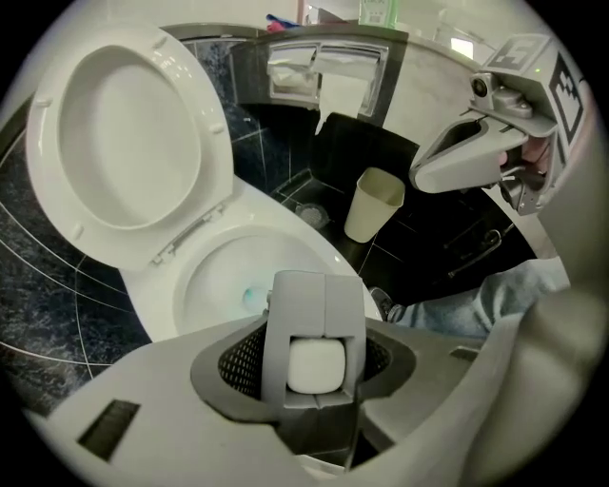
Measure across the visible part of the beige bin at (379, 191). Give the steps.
True size ~ 16.9 cm
Edges: (353, 197), (390, 216)
Size in pixels = sqrt((390 - 353)**2 + (216 - 197)**2) = 42 px
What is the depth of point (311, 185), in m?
1.021
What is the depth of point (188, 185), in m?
0.206
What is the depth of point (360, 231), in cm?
67.8
